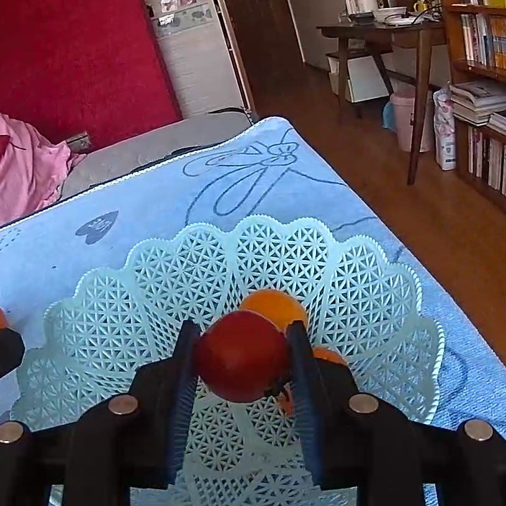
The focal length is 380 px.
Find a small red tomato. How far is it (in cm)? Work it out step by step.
Pixel: (242, 352)
Edge pixels: (209, 388), (273, 325)
Size in the image = sqrt((273 - 209)**2 + (388 - 325)**2) = 90 px
Real size ~ 2.7 cm
Depth = focal length * real size / size in the image = 380 * 2.7 / 90 = 11.4 cm
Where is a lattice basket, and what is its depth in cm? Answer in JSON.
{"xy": [242, 496], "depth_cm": 14.9}
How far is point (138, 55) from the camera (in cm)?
277.7
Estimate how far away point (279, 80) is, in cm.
465.3
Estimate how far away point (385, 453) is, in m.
0.060
